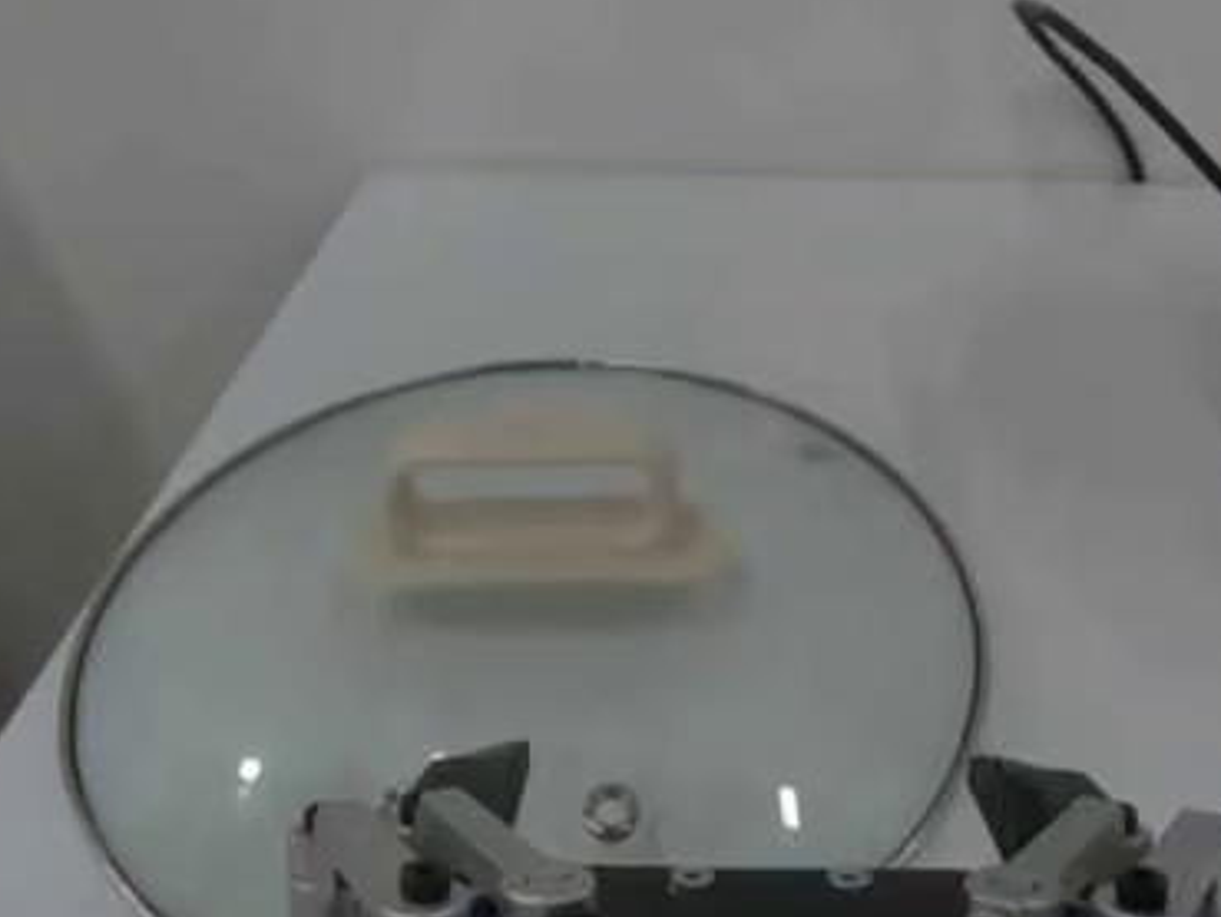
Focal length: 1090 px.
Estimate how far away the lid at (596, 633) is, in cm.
33.4
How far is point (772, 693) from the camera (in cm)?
32.5
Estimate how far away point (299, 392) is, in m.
0.453
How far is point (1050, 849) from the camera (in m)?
0.164
